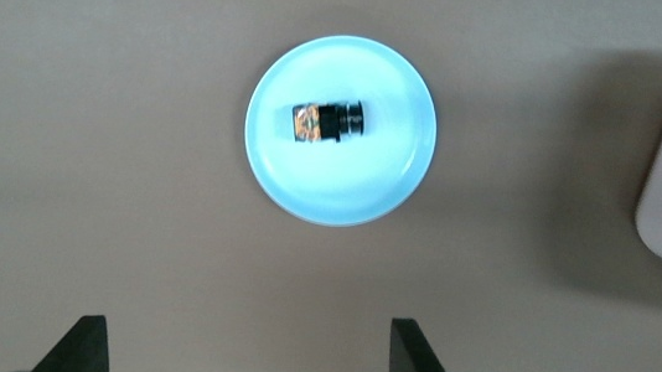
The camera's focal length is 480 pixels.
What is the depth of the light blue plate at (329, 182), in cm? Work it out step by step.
Actual span ≈ 18.6 cm
Edge pixels: (340, 36), (340, 225)
Span in pixels = 225 − 36 = 189 px
Distance from the camera = focal length × actual span / span in pixels = 480 × 18.6 / 189 = 47.2 cm
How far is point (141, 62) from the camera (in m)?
0.478
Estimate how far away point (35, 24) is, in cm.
47.3
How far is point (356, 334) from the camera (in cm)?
53.2
